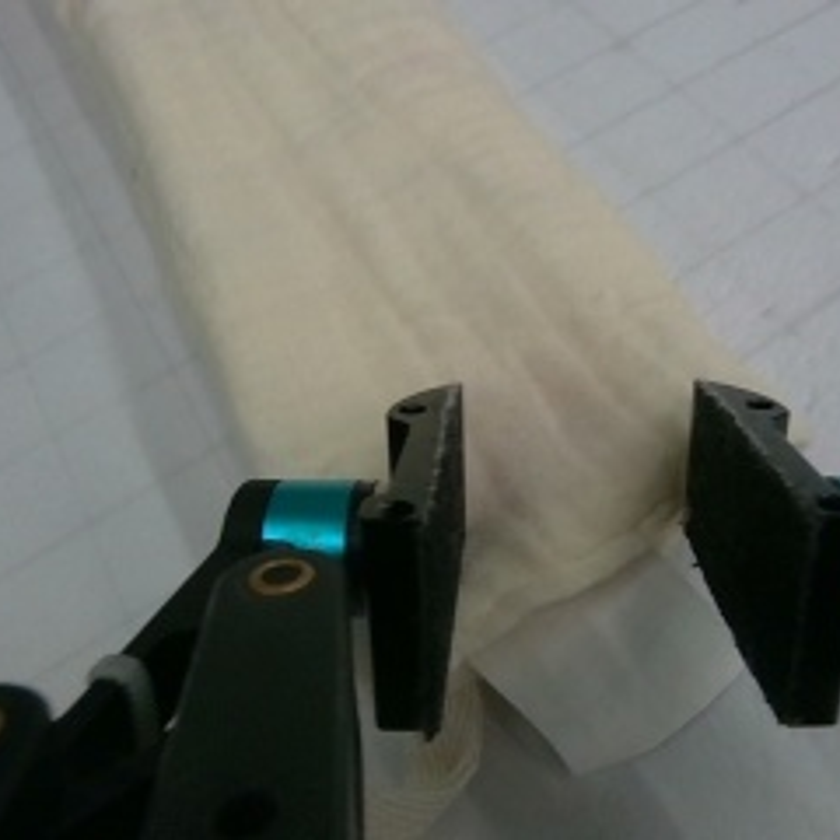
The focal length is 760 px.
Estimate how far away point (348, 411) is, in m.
0.121
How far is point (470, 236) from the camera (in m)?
0.138
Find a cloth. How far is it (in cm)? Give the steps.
Location: (400, 253)
Edge pixels: (236, 418), (651, 260)
Apparent size = √((651 - 236)² + (418 - 260)²) = 444 px
Actual size ≈ 7.4 cm
Depth = focal length · actual size / apparent size = 760 · 7.4 / 444 = 12.7 cm
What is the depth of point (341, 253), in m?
0.142
